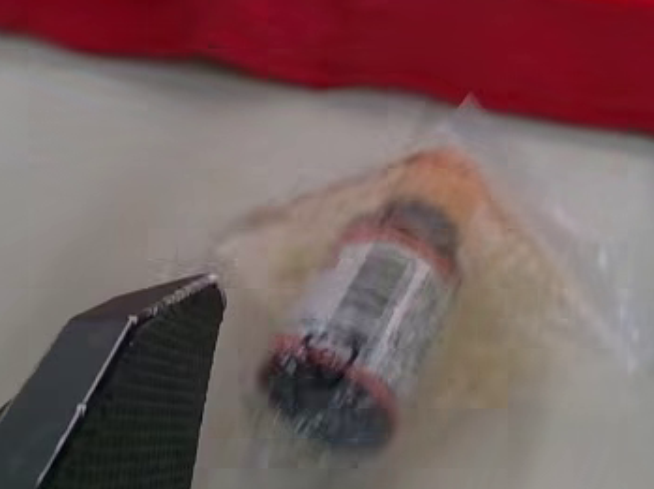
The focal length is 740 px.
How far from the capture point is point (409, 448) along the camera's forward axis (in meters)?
0.127

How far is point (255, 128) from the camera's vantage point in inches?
6.89

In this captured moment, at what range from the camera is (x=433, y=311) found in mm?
137

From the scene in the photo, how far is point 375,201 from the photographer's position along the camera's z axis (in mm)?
153

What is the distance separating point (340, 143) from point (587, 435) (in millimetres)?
85

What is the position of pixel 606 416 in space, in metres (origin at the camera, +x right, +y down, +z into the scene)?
(0.052, 0.032, 0.130)

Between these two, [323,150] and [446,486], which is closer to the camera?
[446,486]

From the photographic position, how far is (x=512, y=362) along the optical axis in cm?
13.7

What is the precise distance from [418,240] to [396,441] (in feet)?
0.125

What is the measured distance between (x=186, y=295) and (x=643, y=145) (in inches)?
4.98

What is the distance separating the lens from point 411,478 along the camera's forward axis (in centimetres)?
12.4

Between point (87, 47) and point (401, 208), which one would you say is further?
point (87, 47)

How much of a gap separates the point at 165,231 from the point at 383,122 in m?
0.057

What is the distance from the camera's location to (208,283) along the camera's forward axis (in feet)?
0.328

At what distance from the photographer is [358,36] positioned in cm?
18.8

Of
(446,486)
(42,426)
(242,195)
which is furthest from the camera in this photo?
(242,195)

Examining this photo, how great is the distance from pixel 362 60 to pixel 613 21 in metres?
0.066

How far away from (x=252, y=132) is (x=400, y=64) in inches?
1.62

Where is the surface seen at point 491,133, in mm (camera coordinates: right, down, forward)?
(40, -26, 173)

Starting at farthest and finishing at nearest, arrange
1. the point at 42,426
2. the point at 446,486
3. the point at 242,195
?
1. the point at 242,195
2. the point at 446,486
3. the point at 42,426

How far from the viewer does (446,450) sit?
127 millimetres

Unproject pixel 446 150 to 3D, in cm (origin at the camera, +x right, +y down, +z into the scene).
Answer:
(2.8, -2.2, 16.7)

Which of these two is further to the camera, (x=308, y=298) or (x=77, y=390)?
(x=308, y=298)
